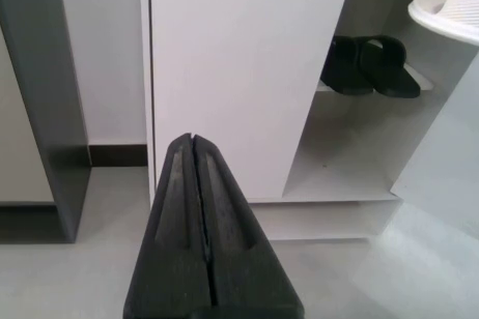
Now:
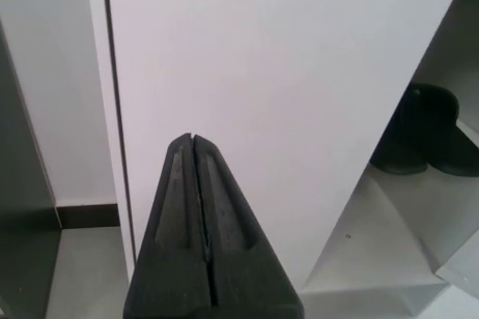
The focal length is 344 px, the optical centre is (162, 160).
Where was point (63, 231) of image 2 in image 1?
[93, 169]
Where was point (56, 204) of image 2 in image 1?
[89, 143]
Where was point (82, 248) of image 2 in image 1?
[108, 180]
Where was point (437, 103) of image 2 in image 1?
[391, 51]
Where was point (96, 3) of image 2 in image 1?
out of view
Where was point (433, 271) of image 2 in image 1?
[388, 189]
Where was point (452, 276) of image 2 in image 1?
[402, 190]
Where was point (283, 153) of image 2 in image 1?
[262, 63]
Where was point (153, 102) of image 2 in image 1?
[176, 17]
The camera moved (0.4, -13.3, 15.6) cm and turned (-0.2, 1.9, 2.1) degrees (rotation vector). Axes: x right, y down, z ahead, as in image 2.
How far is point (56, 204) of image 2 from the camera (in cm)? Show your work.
In image 1: (89, 143)
Lens distortion: small
With the camera's turn undone = (89, 143) rotated by (0.2, -1.9, -2.1) degrees = (76, 145)
Parallax in y = 145 − 204 = -59 px
Pixels from centre = 145 − 160 = -15 px
Depth = (focal length × move down − pixels from centre × move ahead) / parallax = (344 × (-13.3) − (-15) × 15.6) / (-59) = (-4575.2 − (-234)) / (-59) = -4341.2 / (-59) = 73.6 cm
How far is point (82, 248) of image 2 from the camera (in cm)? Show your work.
In image 1: (108, 180)
Lens distortion: small
With the camera's turn undone = (108, 180) rotated by (0.2, -1.9, -2.1) degrees = (97, 181)
Parallax in y = 181 − 248 = -67 px
Pixels from centre = 181 − 160 = 21 px
Depth = (focal length × move down − pixels from centre × move ahead) / parallax = (344 × (-13.3) − 21 × 15.6) / (-67) = (-4575.2 − 327.6) / (-67) = -4902.8 / (-67) = 73.2 cm
